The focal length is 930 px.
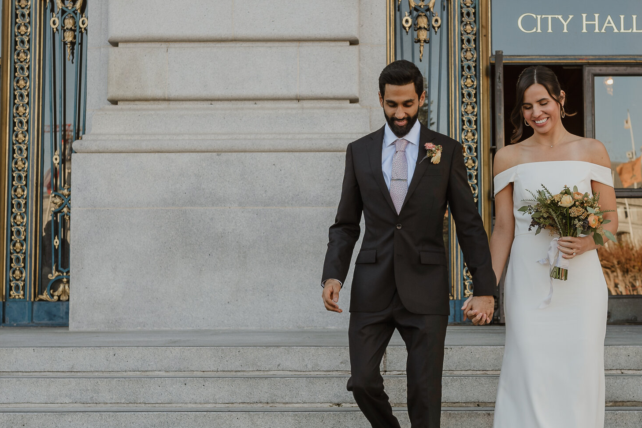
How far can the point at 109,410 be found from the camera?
19.3 ft

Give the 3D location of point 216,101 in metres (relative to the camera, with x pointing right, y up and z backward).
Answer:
(-1.00, 1.08, -8.90)

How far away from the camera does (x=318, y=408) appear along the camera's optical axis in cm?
590

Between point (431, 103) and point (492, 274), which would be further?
point (431, 103)

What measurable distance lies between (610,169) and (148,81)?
5.12 metres

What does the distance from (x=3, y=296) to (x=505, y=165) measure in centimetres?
659

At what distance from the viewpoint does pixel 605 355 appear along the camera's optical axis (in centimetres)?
634

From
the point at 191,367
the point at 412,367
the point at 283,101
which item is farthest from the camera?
the point at 283,101

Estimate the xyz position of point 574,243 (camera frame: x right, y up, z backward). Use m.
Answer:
(1.25, -0.15, -4.64)

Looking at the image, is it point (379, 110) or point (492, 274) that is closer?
point (492, 274)

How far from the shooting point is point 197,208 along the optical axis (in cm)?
862

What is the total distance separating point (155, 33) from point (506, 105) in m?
3.83

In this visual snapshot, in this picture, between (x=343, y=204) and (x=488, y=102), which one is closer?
(x=343, y=204)

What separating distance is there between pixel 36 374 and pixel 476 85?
571 cm

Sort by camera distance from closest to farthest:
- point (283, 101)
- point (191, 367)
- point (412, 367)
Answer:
point (412, 367), point (191, 367), point (283, 101)

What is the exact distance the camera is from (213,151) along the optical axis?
864 cm

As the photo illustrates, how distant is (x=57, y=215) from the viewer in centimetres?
991

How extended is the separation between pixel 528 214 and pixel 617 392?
1764mm

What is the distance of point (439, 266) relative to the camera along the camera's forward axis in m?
4.64

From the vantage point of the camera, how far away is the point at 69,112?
9957 millimetres

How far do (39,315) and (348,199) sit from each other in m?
5.99

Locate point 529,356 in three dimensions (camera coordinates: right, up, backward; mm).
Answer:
(1042, -711, -4703)

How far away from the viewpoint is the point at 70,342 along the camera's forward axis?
6905mm
